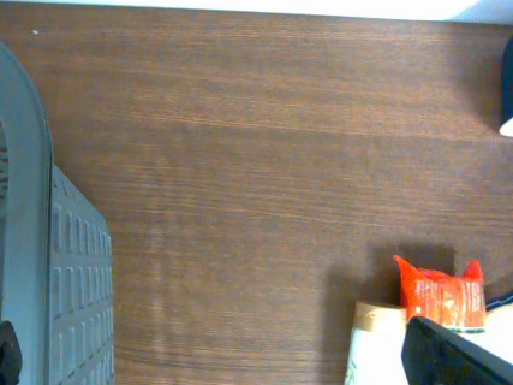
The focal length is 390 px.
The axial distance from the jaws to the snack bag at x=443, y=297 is 22.5 cm.
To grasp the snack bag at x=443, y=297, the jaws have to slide right.
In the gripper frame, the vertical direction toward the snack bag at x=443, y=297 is down.
